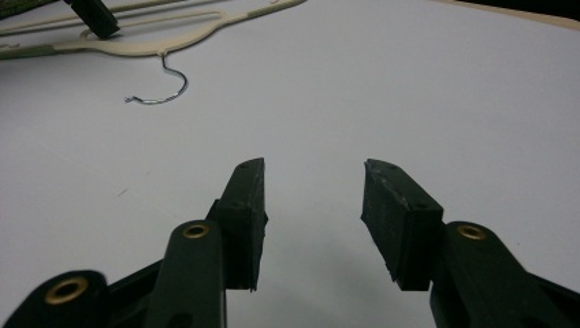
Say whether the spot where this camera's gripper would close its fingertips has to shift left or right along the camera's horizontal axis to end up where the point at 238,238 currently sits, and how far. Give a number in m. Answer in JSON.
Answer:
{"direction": "left", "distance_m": 0.021}

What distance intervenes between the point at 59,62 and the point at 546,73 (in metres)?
0.459

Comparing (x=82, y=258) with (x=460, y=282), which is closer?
(x=460, y=282)

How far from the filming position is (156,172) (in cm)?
19.5

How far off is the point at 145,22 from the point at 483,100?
36.6cm

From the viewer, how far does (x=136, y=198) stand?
181mm

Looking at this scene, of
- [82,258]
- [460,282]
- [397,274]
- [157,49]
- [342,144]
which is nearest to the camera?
[460,282]

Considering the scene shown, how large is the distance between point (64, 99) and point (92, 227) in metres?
0.148

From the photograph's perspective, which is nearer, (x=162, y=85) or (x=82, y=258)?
(x=82, y=258)

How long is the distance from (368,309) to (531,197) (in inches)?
4.85

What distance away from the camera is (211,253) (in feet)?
0.204

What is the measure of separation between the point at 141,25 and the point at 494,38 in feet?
1.278

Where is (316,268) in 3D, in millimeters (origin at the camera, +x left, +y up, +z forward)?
(-14, -52, 149)

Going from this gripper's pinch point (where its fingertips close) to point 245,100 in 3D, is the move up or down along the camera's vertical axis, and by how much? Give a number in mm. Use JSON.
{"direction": "up", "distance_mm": 61}

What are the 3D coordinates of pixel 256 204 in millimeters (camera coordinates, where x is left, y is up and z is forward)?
(9, -11, 82)

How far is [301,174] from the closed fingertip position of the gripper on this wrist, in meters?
0.078

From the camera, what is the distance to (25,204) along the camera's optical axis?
0.180 metres

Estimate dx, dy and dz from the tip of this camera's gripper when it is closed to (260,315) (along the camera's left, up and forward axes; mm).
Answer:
(22, -61, 23)

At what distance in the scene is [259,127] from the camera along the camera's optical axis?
0.727 ft

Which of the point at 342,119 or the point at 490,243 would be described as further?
the point at 342,119

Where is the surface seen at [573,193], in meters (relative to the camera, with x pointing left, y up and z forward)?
(-0.170, -0.017, 0.176)

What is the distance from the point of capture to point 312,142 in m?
0.210

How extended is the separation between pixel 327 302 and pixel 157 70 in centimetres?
25.1

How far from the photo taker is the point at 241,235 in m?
0.074

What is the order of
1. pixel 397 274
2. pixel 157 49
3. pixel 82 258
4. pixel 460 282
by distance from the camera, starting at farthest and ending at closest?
pixel 157 49, pixel 82 258, pixel 397 274, pixel 460 282

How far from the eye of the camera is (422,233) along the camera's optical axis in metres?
0.073

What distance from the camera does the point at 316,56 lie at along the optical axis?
0.946 ft
